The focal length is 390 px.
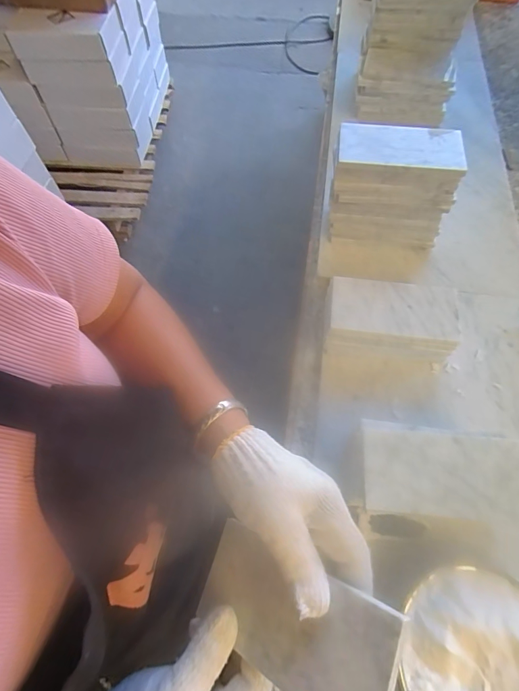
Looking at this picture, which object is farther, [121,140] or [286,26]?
[286,26]

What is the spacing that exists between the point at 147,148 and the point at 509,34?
1.206 meters

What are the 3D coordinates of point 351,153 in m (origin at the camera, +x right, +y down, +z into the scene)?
(0.113, -0.238, 0.478)

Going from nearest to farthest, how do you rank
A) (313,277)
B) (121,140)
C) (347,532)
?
(347,532)
(313,277)
(121,140)

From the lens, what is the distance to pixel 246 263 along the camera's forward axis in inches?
60.49

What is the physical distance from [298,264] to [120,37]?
3.015ft

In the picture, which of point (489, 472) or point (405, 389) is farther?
point (405, 389)

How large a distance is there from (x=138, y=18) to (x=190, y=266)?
2.666ft

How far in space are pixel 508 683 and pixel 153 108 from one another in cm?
181.9

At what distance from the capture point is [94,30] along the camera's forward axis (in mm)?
1095

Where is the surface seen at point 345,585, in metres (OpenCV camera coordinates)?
(0.057, 0.158, 0.254)

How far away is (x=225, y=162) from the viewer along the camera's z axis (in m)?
1.770

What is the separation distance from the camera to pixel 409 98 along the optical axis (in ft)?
2.147

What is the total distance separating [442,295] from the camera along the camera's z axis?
1.564 ft

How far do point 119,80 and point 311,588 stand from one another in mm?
1494

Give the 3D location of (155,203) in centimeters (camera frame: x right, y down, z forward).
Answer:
(-41.7, -57.2, 155.6)

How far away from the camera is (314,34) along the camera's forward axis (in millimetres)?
1702

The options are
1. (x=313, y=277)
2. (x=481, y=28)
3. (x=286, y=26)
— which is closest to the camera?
(x=313, y=277)

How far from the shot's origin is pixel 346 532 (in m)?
0.260

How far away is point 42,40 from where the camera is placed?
1144 mm

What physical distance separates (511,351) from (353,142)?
13.25 inches

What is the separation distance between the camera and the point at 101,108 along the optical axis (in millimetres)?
1273

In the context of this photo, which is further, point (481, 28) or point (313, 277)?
point (481, 28)
